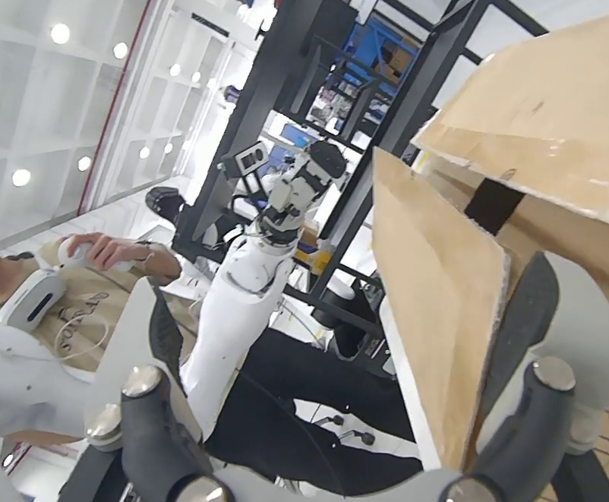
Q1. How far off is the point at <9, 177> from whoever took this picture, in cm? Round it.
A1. 430 cm.

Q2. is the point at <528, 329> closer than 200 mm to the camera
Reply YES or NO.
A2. YES.

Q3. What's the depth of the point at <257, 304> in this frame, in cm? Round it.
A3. 62 cm.

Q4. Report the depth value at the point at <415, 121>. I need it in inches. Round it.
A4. 30 in.

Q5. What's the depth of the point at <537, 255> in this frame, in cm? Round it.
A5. 9 cm.

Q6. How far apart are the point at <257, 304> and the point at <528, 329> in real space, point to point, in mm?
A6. 564 mm.

